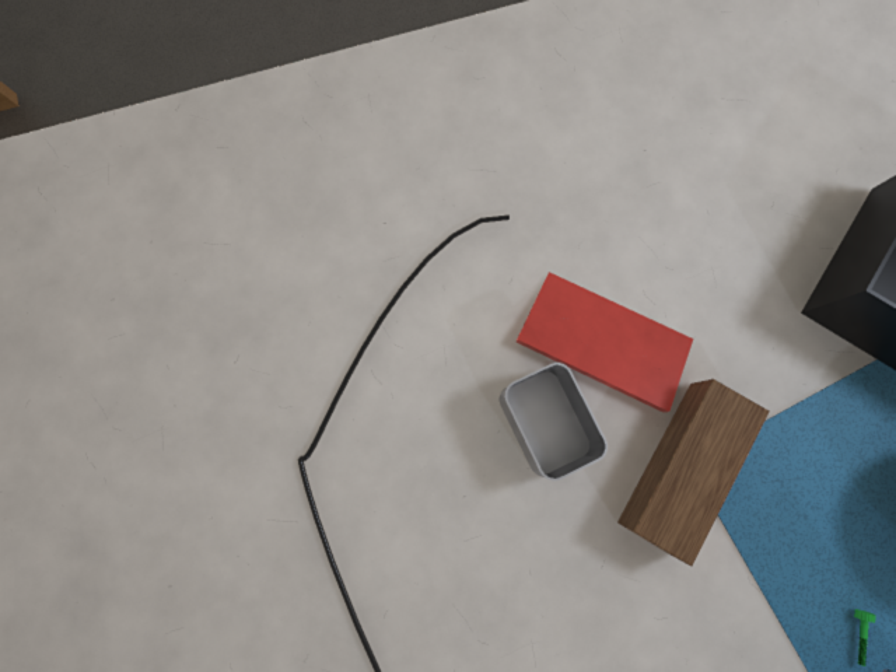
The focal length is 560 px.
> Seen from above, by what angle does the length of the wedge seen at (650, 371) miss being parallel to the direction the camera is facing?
64 deg.
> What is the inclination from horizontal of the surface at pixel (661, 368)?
12 deg.
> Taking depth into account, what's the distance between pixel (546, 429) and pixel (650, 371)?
0.108 metres.
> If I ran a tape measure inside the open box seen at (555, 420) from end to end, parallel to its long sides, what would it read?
0.084 metres.
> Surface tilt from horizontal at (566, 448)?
0 deg.
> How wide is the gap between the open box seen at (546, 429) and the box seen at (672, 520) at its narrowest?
0.050 metres.
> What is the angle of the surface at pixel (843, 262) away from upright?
0 deg.
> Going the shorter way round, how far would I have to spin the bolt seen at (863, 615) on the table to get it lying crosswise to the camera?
79 deg.
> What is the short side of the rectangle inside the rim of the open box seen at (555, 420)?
0.057 metres.
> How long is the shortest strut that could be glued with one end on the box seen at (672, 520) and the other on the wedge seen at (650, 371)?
0.010 metres.
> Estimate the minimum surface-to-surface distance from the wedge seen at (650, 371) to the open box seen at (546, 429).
0.010 metres.
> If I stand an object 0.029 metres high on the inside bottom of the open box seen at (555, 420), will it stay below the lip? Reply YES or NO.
YES.
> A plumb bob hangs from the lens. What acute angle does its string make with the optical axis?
10 deg.
